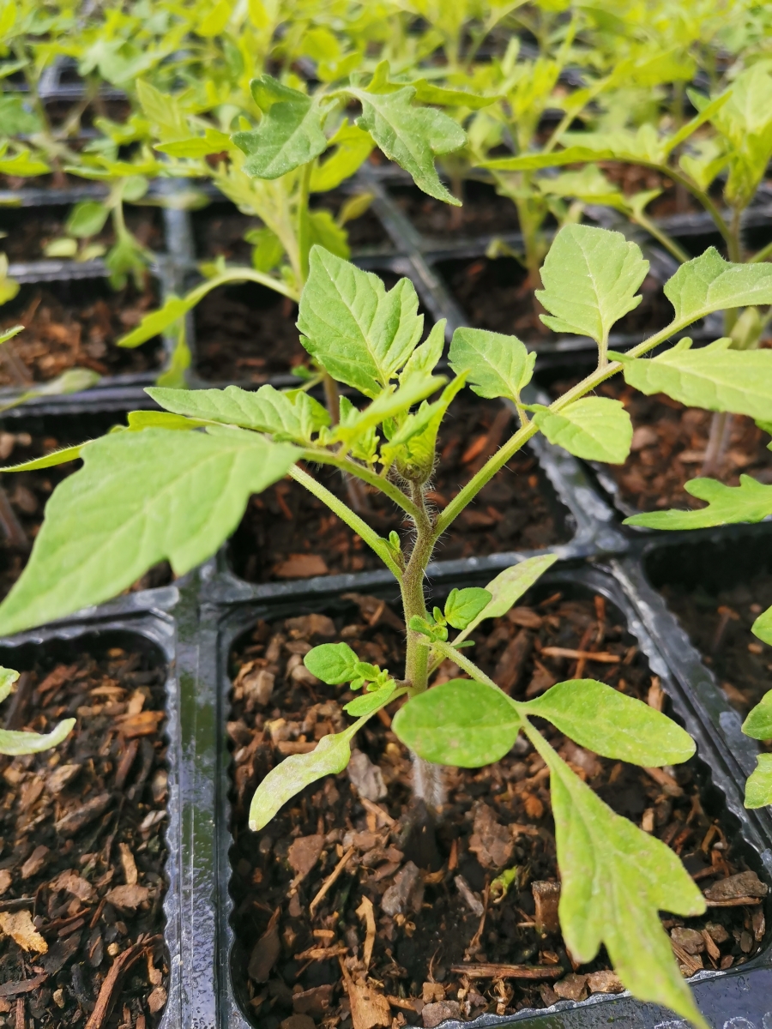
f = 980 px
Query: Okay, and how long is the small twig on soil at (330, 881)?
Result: 1.2 centimetres
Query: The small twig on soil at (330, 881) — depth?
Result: 14.5 centimetres
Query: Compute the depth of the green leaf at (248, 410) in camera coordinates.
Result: 10.7 centimetres
